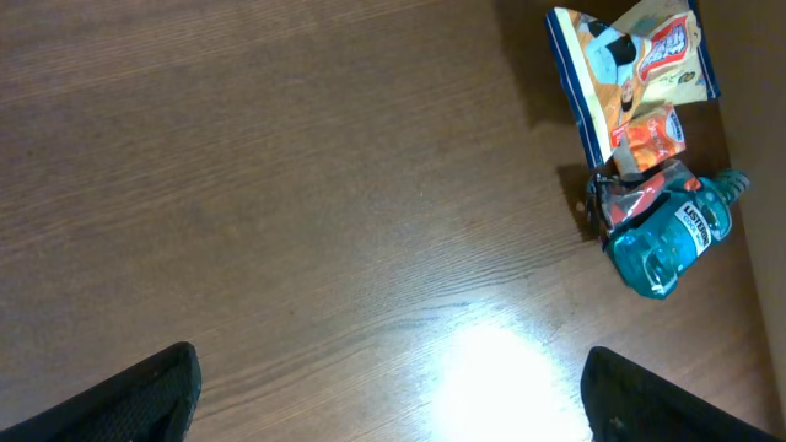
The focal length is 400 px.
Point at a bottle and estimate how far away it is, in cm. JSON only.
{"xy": [653, 252], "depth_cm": 39.4}
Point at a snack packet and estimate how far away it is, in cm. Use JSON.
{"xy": [634, 65], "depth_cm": 33.1}
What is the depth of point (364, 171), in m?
0.350
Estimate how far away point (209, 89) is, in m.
0.314
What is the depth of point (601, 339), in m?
0.427
